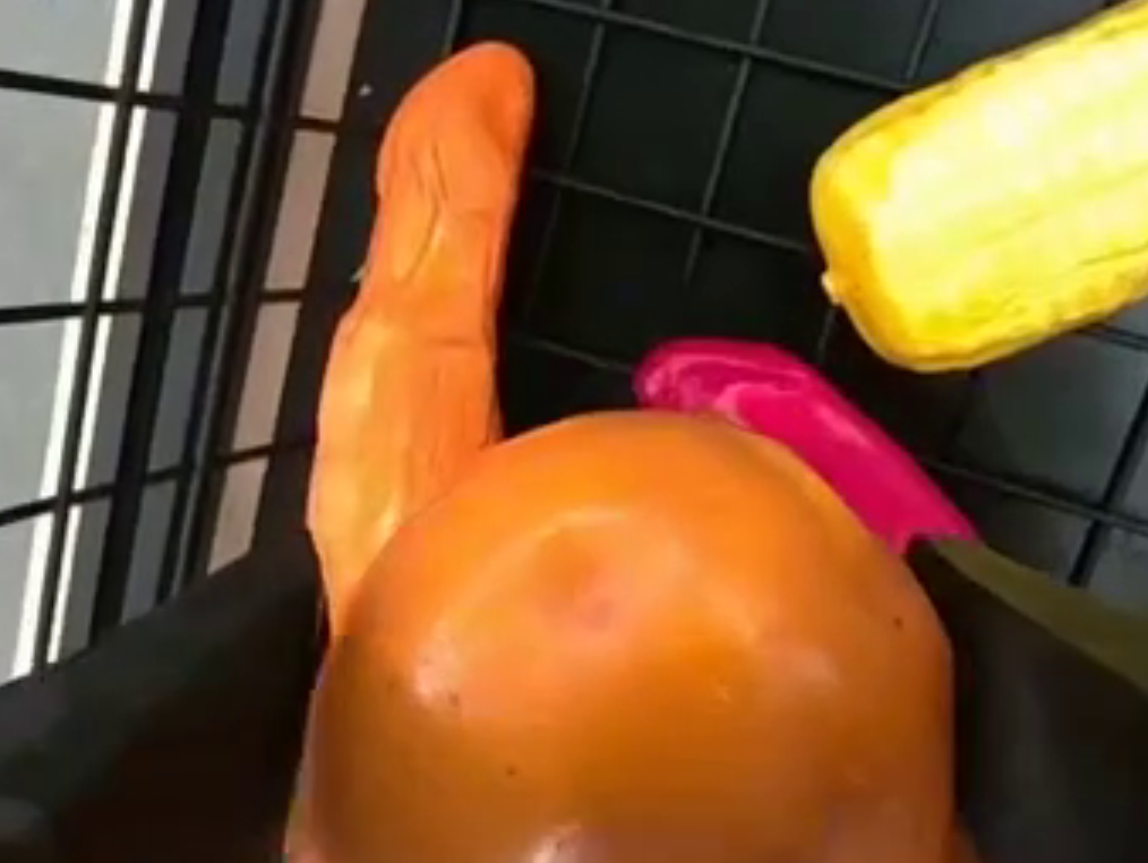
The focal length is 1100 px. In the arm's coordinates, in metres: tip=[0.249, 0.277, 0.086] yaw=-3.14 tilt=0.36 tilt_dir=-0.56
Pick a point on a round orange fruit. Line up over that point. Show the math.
Round orange fruit: at (640, 701)
Going straight down, the gripper lands at: (617, 578)
Offset right in the picture: about 0.009 m
Offset up in the picture: about 0.001 m
Picture right, in the arm's axes = (cos(yaw), sin(yaw)) = (cos(-3.14), sin(-3.14)) = (-1.000, -0.002)
Picture up, in the arm's axes = (-sin(yaw), cos(yaw)) = (0.002, -1.000)
Move = offset right * picture right + offset up * picture up = 0.009 * (-1.000, -0.002) + 0.001 * (0.002, -1.000) = (-0.009, -0.001) m
New position = tip + move = (0.249, 0.277) + (-0.009, -0.001) = (0.240, 0.276) m
Length of the move = sqrt((-0.009)^2 + (-0.001)^2) = 0.009 m
Already lined up (within 0.02 m)? 0.009 < 0.02, so yes
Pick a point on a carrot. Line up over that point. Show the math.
Carrot: at (422, 290)
Going straight down, the gripper lands at: (617, 578)
Offset right in the picture: about -0.043 m
Offset up in the picture: about 0.024 m
Picture right, in the arm's axes = (cos(yaw), sin(yaw)) = (cos(-3.14), sin(-3.14)) = (-1.000, -0.002)
Picture up, in the arm's axes = (-sin(yaw), cos(yaw)) = (0.002, -1.000)
Move = offset right * picture right + offset up * picture up = -0.043 * (-1.000, -0.002) + 0.024 * (0.002, -1.000) = (0.043, -0.024) m
New position = tip + move = (0.249, 0.277) + (0.043, -0.024) = (0.292, 0.253) m
Length of the move = sqrt(0.043^2 + (-0.024)^2) = 0.049 m
Already lined up (within 0.02 m)? 0.049 >= 0.02, so no
